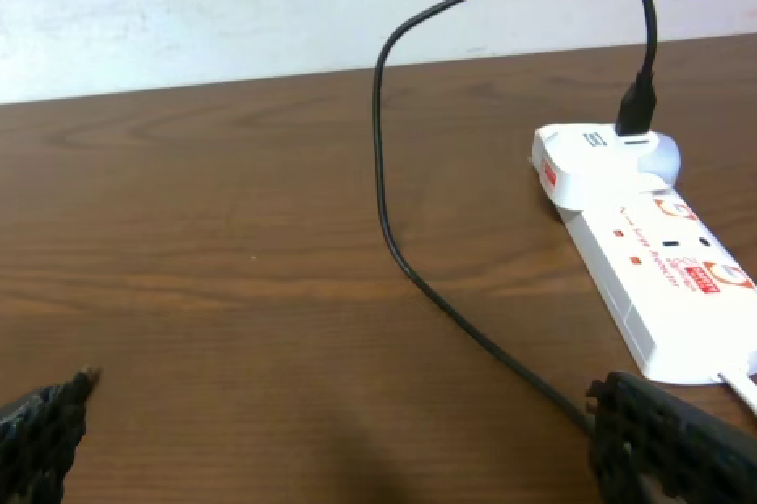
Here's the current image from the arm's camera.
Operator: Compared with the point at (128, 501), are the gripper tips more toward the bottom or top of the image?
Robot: Top.
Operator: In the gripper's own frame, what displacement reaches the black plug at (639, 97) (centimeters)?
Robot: right by 17 / up by 2 / forward by 22
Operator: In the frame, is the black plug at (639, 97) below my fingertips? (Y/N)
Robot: N.
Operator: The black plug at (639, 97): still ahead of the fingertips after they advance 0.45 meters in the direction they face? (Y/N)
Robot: N.
